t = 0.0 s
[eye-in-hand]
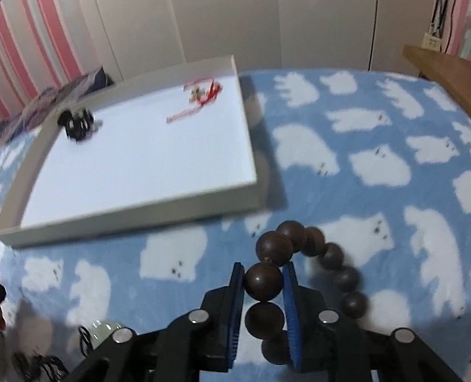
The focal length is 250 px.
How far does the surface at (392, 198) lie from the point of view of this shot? about 7.4 in
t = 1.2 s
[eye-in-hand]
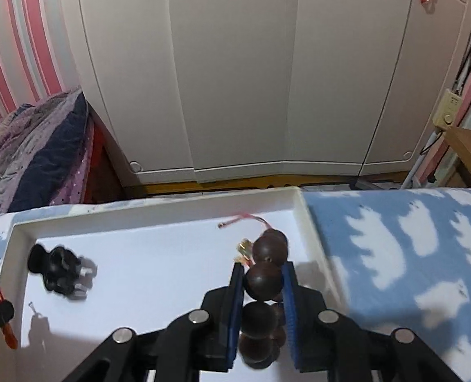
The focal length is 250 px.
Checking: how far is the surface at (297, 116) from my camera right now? about 37.0 in
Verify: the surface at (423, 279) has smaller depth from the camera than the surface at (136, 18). yes
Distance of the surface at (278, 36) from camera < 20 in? no
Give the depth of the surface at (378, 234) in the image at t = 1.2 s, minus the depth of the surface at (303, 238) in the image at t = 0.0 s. 3.4 in
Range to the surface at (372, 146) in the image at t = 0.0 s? about 8.9 in
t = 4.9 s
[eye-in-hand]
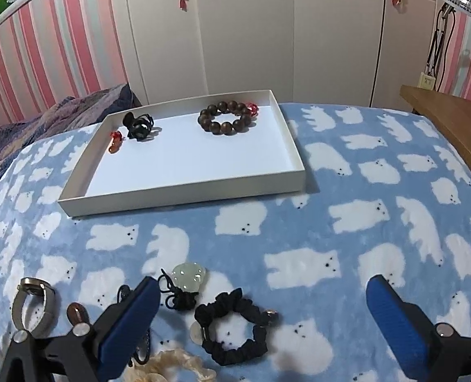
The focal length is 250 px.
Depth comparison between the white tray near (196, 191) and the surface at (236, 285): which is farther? the white tray near (196, 191)
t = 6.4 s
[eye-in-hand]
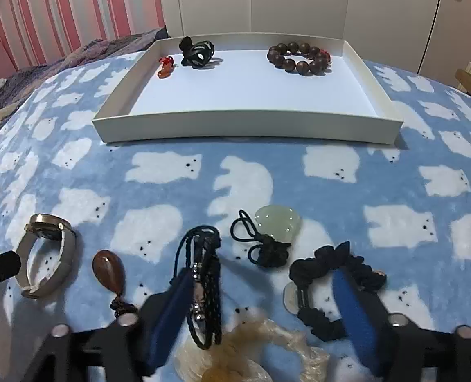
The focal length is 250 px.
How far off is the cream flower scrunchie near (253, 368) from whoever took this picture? about 4.2 in
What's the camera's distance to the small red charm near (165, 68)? about 13.6 in
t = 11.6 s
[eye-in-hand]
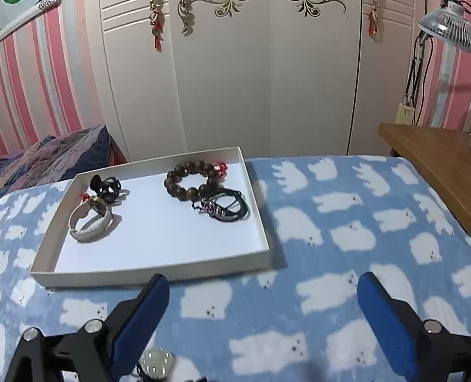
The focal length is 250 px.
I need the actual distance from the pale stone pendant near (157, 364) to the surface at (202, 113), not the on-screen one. about 41.0 in
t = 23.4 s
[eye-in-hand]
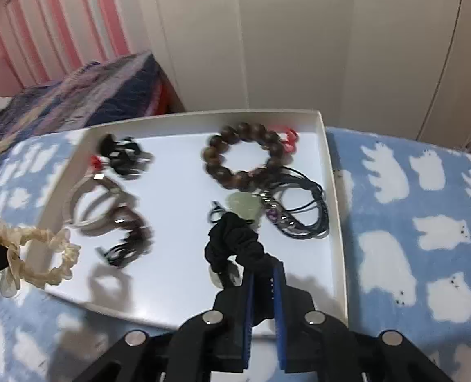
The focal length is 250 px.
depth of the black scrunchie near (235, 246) about 4.9 in
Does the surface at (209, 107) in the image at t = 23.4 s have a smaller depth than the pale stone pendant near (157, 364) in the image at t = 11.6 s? no
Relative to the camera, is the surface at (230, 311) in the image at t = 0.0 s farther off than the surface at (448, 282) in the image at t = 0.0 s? no
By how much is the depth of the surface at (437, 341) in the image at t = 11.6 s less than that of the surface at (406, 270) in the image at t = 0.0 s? 4.0 in
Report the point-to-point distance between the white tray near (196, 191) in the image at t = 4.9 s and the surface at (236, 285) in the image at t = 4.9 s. about 4.6 in
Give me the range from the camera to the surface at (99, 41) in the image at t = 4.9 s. about 55.5 in
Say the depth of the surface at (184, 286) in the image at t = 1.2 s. about 8.1 in
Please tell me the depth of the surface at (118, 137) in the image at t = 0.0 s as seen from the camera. about 11.9 in
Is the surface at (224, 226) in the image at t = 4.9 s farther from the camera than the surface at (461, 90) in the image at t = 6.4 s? no
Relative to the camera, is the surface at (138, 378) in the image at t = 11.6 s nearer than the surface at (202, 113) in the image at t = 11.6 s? yes
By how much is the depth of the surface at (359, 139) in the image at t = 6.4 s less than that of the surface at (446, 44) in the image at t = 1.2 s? 14.7 in
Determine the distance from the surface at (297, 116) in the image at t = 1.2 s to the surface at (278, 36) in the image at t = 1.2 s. about 13.3 in
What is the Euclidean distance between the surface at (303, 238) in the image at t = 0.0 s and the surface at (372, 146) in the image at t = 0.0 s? about 5.9 in
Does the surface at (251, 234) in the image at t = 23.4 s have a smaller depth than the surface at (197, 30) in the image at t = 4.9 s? yes
